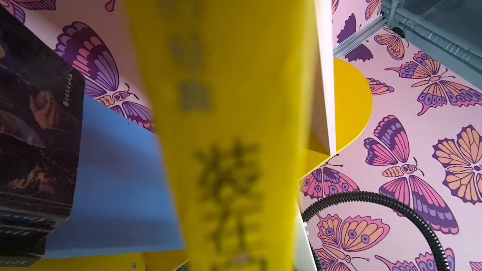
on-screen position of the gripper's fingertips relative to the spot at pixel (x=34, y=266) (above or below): above
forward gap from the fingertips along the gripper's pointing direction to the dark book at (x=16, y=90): 3.9 inches
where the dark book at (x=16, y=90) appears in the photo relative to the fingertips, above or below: above
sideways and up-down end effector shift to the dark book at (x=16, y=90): 7.1 inches to the left and 0.8 inches up
